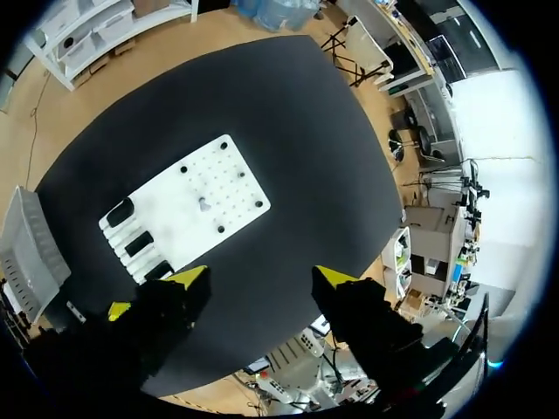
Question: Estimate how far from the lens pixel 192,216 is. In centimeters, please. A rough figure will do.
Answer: 30 centimeters.

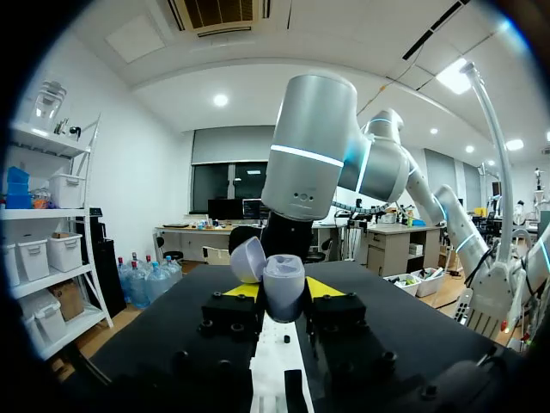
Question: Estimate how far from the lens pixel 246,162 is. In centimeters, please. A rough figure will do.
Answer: 305 centimeters.

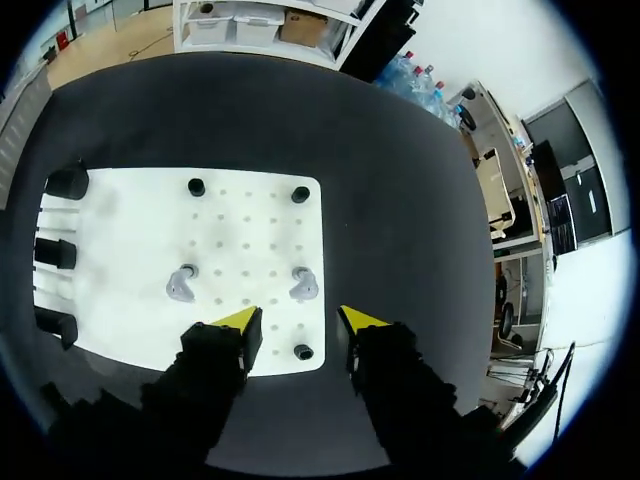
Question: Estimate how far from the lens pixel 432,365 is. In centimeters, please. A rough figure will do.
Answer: 19 centimeters.

